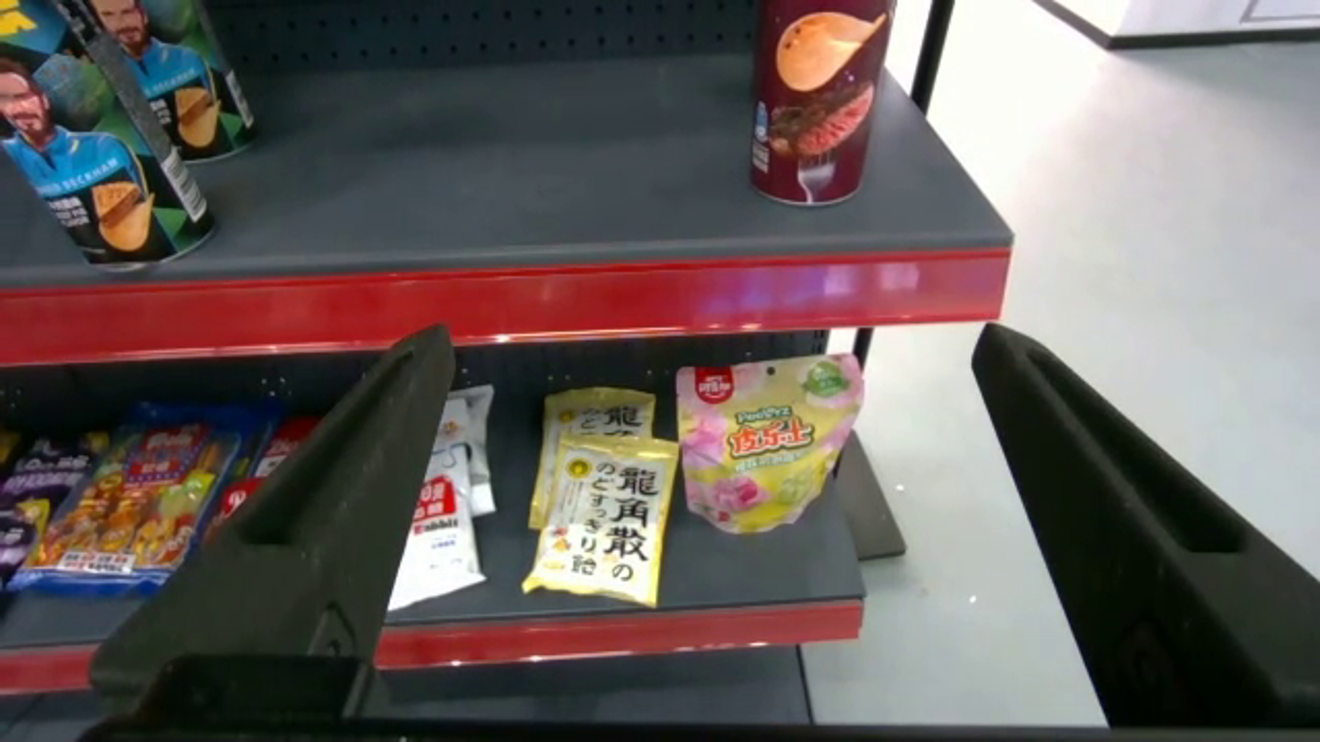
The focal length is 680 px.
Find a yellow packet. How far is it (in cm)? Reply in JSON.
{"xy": [603, 534], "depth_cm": 71.1}
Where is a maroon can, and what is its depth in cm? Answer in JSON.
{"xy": [821, 40], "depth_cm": 32.6}
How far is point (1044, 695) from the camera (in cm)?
114.8
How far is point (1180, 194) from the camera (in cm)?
220.6
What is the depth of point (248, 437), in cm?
77.5
